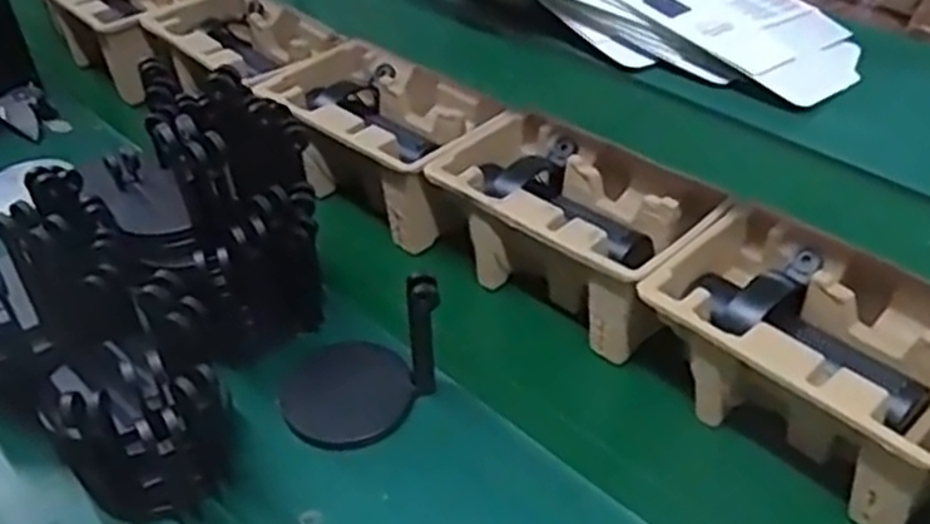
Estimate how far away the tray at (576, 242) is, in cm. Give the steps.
Edge pixels: (424, 169), (729, 207)
True size ~ 26.3 cm
Size in the image = sqrt((729 - 424)**2 + (207 - 169)**2) = 307 px
Focal length ~ 880 px
Depth = focal length * true size / size in the image = 880 * 26.3 / 307 = 75.4 cm
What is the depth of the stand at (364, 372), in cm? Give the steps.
Edge pixels: (284, 420), (439, 296)
True size ~ 14.5 cm
Size in the image = sqrt((439 - 284)**2 + (420 - 296)**2) = 198 px
Depth = focal length * true size / size in the image = 880 * 14.5 / 198 = 64.4 cm
